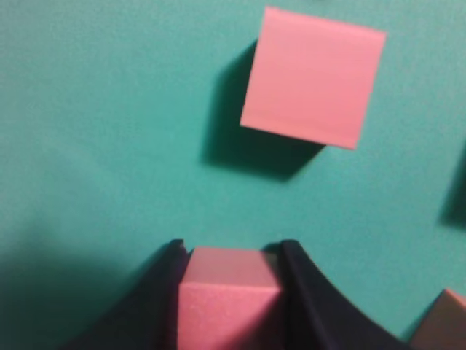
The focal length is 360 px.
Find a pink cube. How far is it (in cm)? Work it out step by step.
Pixel: (313, 73)
Endpoints: (299, 138), (326, 20)
Span in the image = sqrt((326 - 299)^2 + (138 - 20)^2) = 121 px
Actual span ≈ 2.9 cm
Depth = focal length * actual span / span in the image = 360 * 2.9 / 121 = 8.6 cm
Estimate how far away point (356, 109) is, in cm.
8.8
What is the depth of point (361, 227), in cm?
12.4
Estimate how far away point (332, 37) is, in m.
0.09
